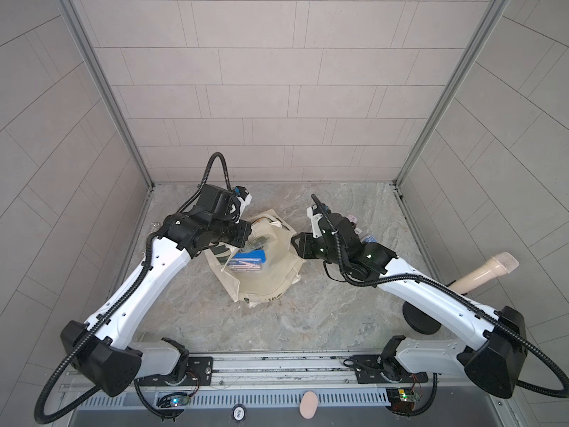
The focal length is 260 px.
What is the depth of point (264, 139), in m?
1.085
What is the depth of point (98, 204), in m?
0.893
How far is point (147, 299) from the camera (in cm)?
43.7
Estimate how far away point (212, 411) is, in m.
0.683
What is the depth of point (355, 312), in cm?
84.6
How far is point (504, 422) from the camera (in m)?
0.668
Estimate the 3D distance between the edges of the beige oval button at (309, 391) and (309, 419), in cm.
5.7
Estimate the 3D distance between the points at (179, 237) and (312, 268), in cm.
59.0
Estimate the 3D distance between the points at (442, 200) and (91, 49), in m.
1.284
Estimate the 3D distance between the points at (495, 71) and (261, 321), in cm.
101.3
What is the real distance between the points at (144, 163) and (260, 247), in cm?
63.8
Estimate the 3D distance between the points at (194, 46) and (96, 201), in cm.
59.5
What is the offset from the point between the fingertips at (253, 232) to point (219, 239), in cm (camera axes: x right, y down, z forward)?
-7.0, 0.2, -13.6
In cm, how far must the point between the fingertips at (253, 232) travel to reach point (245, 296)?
18.8
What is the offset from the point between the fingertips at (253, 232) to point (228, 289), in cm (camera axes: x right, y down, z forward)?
-7.5, 17.2, 3.5
